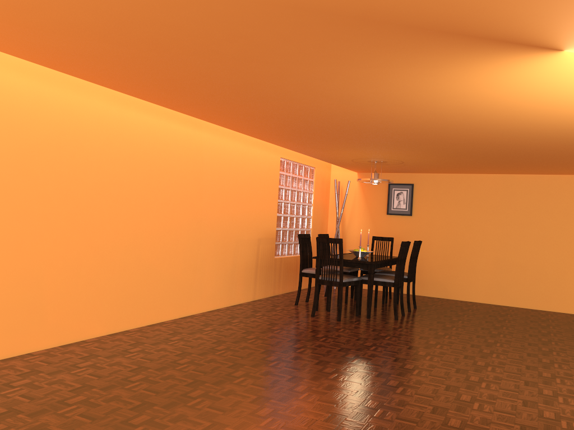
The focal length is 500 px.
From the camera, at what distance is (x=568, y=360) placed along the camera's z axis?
3.81m

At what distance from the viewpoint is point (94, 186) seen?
3.59m

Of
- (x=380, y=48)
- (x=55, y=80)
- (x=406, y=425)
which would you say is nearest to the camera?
(x=380, y=48)

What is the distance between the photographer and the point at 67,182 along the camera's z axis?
3387 mm

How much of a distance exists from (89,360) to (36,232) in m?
0.89

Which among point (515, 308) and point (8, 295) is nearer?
point (8, 295)

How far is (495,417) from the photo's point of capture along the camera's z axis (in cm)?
256

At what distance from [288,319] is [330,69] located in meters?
2.84

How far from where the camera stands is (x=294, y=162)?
21.4ft

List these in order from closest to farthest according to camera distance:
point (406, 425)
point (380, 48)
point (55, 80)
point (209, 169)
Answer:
point (380, 48) < point (406, 425) < point (55, 80) < point (209, 169)

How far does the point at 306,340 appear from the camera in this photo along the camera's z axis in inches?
156

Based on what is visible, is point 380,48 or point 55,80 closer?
point 380,48

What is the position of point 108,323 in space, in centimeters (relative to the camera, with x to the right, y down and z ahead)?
(-136, 82, 377)

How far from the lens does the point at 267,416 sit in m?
2.39

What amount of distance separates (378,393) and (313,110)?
6.09ft

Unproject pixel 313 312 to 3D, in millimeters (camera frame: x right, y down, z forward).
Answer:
(260, 970, 4958)

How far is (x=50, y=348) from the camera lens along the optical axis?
10.9 ft

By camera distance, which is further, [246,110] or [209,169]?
[209,169]

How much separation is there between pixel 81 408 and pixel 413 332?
9.84 feet

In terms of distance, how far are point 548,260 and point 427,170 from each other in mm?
1862

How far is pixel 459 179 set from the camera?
6.76 meters

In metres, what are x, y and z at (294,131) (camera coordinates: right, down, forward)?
(0.06, -0.72, 4.26)

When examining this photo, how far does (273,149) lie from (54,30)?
390 cm
